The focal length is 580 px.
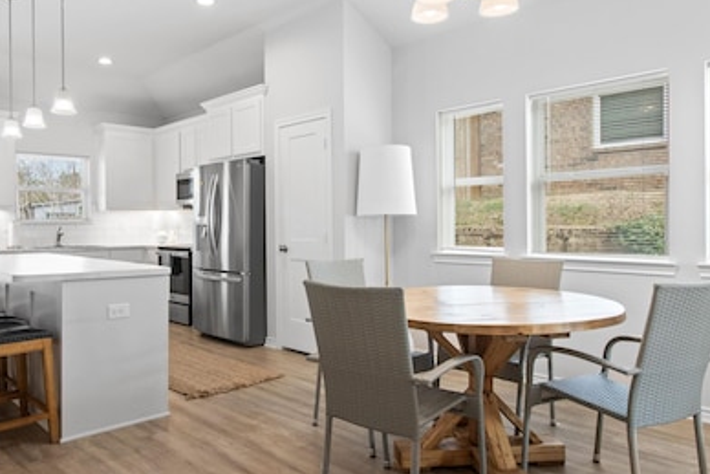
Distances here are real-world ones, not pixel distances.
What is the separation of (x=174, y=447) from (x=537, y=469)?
5.82ft

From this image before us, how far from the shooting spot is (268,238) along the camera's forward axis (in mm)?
5380

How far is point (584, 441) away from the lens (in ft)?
10.1

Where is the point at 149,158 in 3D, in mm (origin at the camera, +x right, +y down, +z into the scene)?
(-2673, -1017, 7311)

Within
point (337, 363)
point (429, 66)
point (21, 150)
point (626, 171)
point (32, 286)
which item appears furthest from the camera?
point (21, 150)

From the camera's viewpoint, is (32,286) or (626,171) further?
(626,171)

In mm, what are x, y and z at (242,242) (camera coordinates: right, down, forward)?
(-1054, 52, 5296)

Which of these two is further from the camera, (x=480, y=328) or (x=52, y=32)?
(x=52, y=32)

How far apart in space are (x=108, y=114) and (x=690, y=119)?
21.4 feet

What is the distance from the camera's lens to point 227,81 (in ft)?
21.6

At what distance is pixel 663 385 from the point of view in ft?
7.20

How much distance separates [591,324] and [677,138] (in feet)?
6.31

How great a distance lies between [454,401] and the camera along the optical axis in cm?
225

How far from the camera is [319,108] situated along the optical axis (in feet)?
16.0

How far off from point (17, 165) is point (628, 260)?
6331 millimetres

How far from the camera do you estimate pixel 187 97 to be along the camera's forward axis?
23.6 feet

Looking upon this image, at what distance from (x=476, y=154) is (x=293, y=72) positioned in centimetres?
175

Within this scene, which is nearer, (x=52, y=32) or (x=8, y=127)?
(x=8, y=127)

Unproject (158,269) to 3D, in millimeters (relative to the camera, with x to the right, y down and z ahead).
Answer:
(-1152, 192, 3284)

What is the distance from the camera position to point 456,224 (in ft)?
16.0

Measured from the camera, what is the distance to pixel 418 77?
494 centimetres

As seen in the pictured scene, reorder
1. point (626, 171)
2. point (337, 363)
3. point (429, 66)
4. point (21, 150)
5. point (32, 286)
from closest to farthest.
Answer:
point (337, 363) < point (32, 286) < point (626, 171) < point (429, 66) < point (21, 150)

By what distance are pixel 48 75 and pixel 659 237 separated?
639cm
